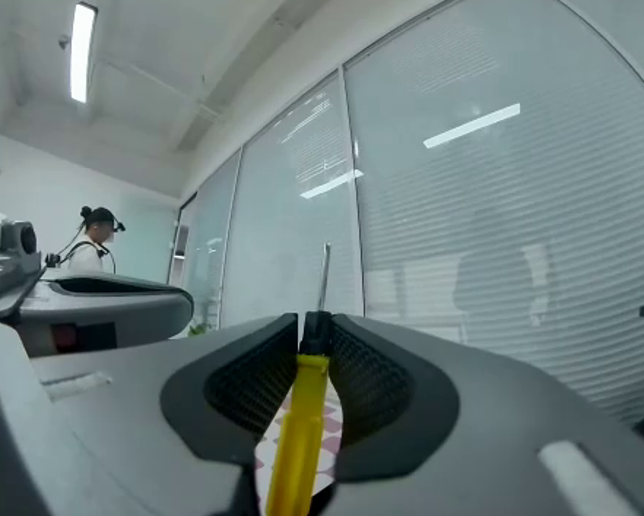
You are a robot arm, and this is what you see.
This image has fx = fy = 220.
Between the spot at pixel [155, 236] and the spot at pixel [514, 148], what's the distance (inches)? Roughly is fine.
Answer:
Approx. 143 inches
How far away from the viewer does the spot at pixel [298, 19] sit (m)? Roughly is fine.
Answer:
Approx. 1.27 meters
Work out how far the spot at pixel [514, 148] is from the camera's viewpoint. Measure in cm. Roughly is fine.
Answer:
Approx. 43 centimeters
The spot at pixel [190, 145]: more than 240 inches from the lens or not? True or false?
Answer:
False
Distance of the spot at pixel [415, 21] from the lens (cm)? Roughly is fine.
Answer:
Approx. 62 centimeters
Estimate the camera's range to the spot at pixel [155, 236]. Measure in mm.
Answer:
Approx. 2666 millimeters
